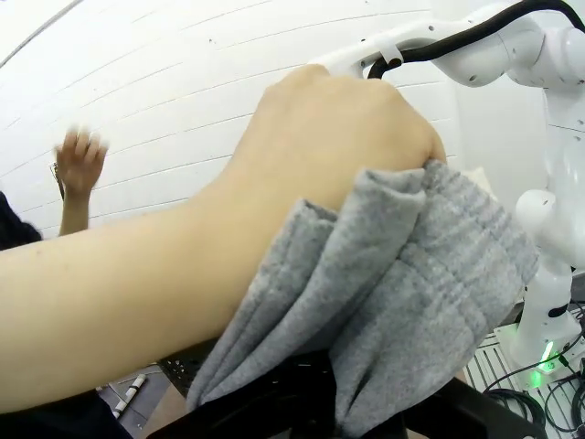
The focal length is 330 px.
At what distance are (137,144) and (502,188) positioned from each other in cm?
213.0

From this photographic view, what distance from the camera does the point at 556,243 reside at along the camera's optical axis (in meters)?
0.460

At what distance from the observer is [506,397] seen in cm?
51.8

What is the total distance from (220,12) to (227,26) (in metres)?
0.102

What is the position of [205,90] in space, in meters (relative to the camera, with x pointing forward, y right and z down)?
(1.675, -0.476, -0.736)

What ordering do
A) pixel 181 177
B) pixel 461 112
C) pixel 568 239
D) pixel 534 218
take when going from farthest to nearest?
pixel 181 177 > pixel 461 112 > pixel 534 218 > pixel 568 239

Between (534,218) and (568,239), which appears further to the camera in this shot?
(534,218)

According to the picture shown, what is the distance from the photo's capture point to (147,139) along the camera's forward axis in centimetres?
179.4

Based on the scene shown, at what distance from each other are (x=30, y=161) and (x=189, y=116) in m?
1.508

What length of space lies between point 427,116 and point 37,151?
8.756 feet

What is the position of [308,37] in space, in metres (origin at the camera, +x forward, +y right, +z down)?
(1.541, 0.086, -0.978)

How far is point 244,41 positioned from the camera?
158.9 centimetres

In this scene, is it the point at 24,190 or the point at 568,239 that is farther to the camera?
the point at 24,190

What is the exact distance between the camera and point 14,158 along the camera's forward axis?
2.006 m

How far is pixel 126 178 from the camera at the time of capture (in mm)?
1887

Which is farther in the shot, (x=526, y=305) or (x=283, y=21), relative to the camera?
(x=283, y=21)

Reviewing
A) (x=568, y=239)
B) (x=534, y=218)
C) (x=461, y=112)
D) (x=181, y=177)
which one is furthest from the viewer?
(x=181, y=177)

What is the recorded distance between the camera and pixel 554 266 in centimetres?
49.9

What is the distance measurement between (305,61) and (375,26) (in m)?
0.421

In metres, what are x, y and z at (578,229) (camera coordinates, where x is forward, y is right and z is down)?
(0.407, 0.482, 0.008)

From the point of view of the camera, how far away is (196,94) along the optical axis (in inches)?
66.46

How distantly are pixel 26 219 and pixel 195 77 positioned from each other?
1.957m

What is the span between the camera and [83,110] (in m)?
1.806
